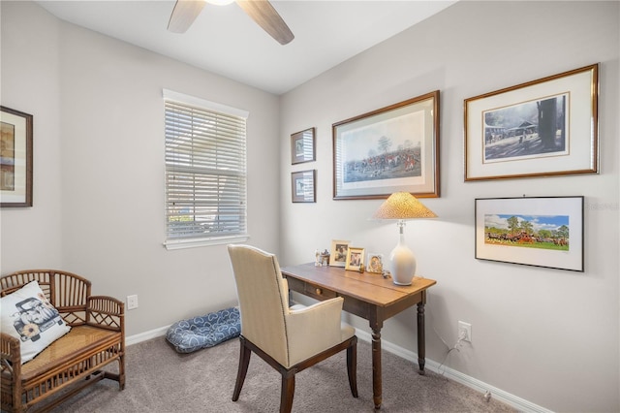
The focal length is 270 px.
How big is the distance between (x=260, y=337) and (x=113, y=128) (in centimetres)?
208

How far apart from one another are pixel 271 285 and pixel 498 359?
1520 millimetres

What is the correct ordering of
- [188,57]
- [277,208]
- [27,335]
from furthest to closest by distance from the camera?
[277,208], [188,57], [27,335]

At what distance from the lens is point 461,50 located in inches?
71.4

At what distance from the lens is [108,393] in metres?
1.70

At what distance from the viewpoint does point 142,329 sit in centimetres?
236

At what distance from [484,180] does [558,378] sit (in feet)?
3.82

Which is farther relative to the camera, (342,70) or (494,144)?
(342,70)

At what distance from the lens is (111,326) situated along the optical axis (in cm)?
179

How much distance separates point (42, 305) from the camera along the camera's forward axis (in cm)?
161

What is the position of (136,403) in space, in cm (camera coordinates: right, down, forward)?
(-106, 120, 162)

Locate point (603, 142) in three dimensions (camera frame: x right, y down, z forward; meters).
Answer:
(1.46, -0.32, 1.33)

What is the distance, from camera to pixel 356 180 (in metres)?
2.47

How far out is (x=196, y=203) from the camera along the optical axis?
270 cm

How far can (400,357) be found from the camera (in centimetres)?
213

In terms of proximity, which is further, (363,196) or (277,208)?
(277,208)

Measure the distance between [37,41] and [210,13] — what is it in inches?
47.1

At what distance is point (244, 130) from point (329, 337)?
7.86 ft

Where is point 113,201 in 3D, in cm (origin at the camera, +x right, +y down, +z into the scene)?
(-164, -4, 223)

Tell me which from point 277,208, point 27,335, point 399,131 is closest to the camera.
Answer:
point 27,335

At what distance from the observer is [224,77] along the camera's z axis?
2871mm

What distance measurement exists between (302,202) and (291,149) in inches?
26.1
